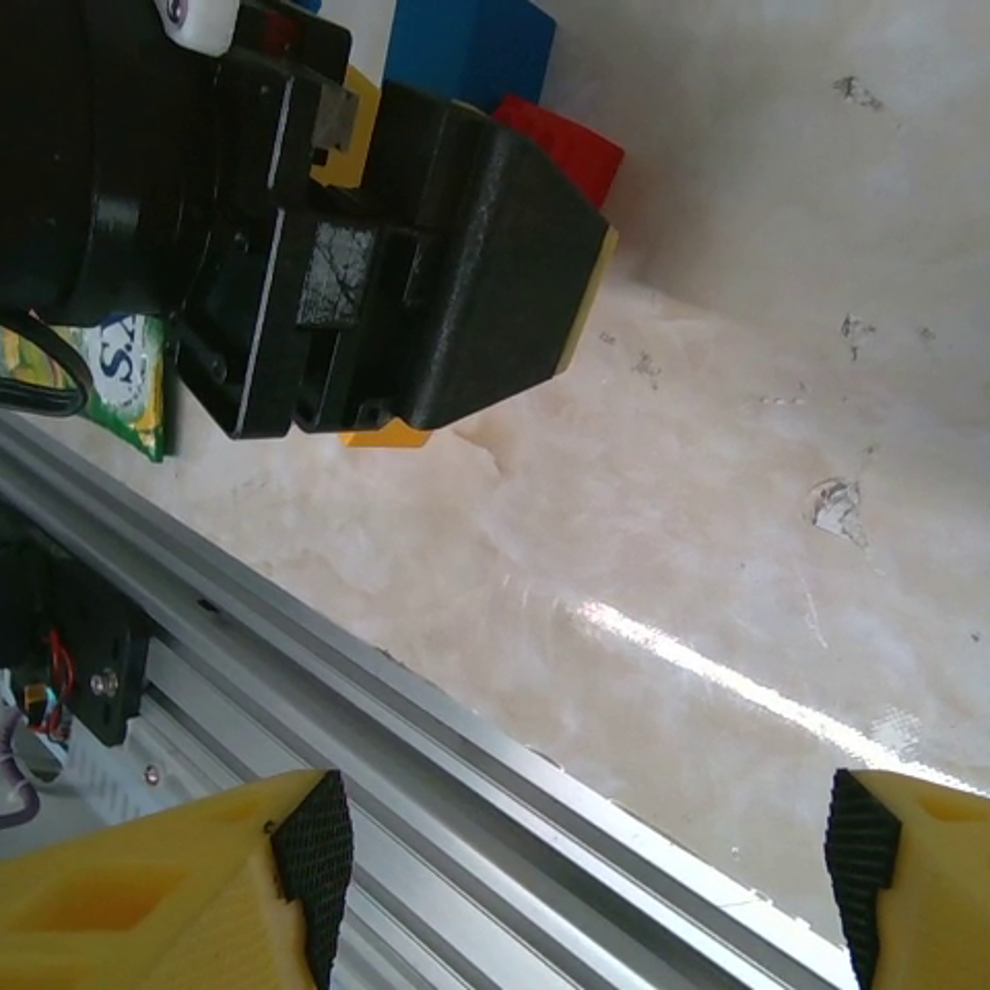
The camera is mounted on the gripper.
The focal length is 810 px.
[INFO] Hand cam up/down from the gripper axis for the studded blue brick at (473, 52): up
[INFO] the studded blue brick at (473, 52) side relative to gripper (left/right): left
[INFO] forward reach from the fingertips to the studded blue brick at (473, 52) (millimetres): 174
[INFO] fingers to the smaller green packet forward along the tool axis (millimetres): 261
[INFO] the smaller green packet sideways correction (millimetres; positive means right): -191
